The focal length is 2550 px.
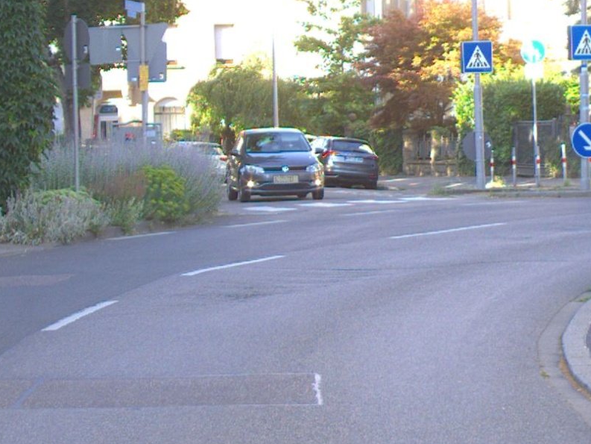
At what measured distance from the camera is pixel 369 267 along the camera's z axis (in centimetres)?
2508

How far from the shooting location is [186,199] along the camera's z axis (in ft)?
116

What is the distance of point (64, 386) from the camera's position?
50.2ft

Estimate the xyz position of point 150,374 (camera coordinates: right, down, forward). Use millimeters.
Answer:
(-897, 934, 15773)

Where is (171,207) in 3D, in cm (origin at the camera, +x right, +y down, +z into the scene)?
(-170, -19, 3510)

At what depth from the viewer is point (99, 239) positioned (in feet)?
106

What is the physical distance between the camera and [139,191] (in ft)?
112

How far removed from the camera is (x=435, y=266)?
82.2 feet

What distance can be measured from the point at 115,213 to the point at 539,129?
38.6 meters

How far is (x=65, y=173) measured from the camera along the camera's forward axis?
108 ft

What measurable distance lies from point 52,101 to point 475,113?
1842 inches

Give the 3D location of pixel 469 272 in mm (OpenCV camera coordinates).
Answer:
(1643, 473, 24105)

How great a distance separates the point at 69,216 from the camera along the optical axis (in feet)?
105

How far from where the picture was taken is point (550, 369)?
15.8 metres
